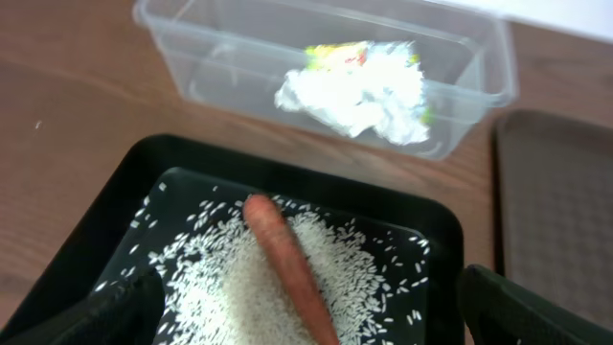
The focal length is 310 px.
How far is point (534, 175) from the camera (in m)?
0.317
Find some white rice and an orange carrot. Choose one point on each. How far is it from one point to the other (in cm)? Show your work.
White rice: pixel (231, 288), depth ≈ 23.4 cm
Orange carrot: pixel (285, 268), depth ≈ 22.5 cm
Difference in the image plane ≈ 4.6 cm
Depth difference = 23.4 - 22.5 = 0.9 cm
Distance = √(difference in the image plane² + depth difference²) = √(4.6² + 0.9²) = 4.7 cm
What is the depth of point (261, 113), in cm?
31.9
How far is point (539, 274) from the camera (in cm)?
26.1
